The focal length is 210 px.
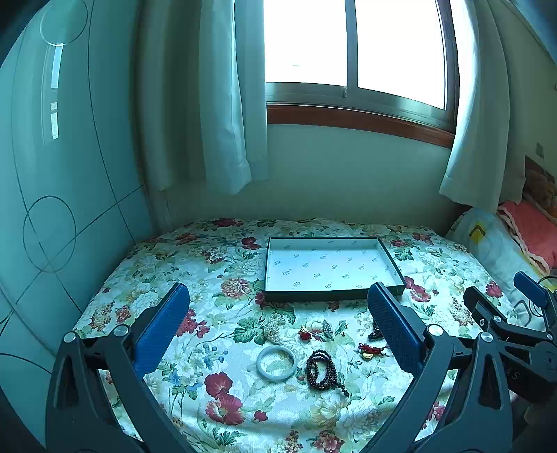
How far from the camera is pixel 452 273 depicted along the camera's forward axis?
1.570 ft

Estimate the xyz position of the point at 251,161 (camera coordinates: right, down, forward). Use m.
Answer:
(-0.086, -0.201, 0.659)

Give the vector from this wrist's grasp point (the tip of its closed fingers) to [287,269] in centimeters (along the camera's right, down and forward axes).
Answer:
(2.4, 7.8, 40.4)

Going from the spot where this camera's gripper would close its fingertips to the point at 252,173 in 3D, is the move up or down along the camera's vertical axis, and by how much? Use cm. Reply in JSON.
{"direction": "up", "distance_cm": 20.3}

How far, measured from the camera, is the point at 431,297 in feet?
1.372

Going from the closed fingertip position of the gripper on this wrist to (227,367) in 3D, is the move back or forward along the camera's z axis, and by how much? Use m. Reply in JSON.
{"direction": "forward", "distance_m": 0.174}

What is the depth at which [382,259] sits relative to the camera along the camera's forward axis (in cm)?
55.9

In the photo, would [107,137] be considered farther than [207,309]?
Yes

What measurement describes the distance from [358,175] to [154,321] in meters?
0.810

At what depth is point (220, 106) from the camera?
491 millimetres

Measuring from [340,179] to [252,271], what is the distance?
1.588ft

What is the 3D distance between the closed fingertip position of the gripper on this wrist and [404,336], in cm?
8.2

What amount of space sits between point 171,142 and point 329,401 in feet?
2.636

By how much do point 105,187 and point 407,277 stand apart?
95.1cm

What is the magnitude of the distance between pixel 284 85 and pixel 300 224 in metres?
0.568

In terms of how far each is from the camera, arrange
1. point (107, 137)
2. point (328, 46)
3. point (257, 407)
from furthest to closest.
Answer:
1. point (328, 46)
2. point (107, 137)
3. point (257, 407)

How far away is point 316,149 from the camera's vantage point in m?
0.730

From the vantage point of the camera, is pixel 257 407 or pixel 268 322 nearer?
pixel 257 407

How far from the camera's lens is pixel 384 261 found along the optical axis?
21.48 inches

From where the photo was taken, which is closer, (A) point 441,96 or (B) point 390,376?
(B) point 390,376

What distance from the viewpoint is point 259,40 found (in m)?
0.479

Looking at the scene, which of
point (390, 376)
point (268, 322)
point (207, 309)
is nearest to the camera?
point (390, 376)

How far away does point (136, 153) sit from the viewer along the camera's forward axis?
2.215 feet

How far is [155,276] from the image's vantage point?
0.495 m

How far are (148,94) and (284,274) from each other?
2.276 feet

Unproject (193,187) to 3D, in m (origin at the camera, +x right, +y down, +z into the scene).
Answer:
(-0.341, -0.149, 0.807)

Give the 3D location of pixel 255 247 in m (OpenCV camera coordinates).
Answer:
(-0.067, 0.066, 0.620)
